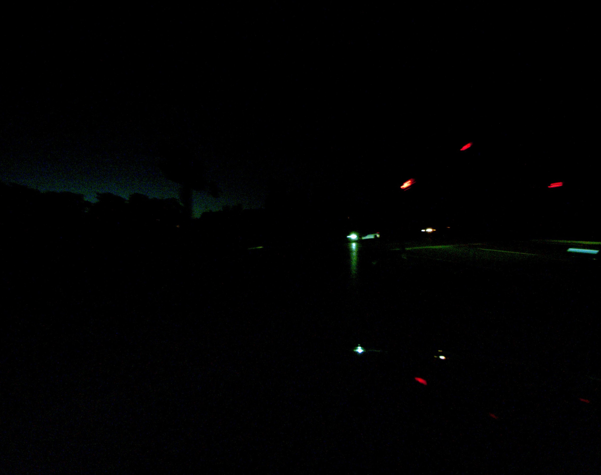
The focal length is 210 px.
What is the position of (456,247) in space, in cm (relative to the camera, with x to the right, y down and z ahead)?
(1051, 53, 1436)

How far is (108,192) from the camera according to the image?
4042 centimetres

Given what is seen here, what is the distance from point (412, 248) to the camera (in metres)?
15.1

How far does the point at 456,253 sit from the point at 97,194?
52499mm

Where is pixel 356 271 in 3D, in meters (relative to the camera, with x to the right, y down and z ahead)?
(2.28, 1.30, 8.83)

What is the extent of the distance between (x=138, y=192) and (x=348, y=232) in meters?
63.4

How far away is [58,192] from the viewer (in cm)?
3999

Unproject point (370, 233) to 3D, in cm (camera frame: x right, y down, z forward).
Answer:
(879, -82, 2682)

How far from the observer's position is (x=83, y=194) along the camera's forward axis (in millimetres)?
41254

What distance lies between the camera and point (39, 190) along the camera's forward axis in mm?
40616

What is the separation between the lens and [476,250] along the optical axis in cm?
1260

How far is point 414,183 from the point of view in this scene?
157 feet

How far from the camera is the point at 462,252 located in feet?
40.1

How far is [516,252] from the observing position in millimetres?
10884
